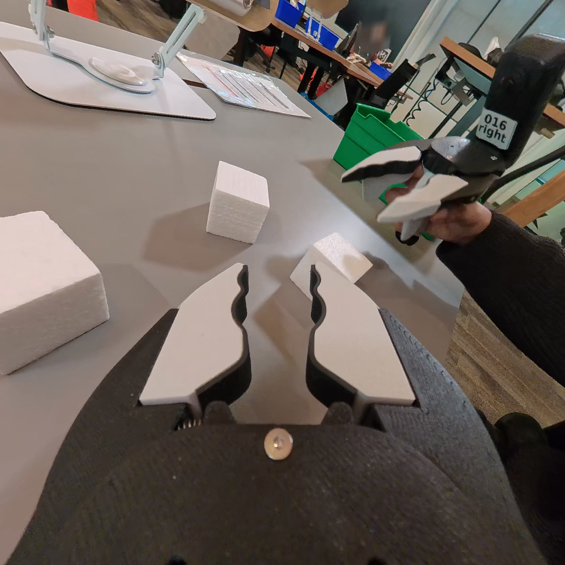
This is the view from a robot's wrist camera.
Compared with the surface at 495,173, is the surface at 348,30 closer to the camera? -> No.
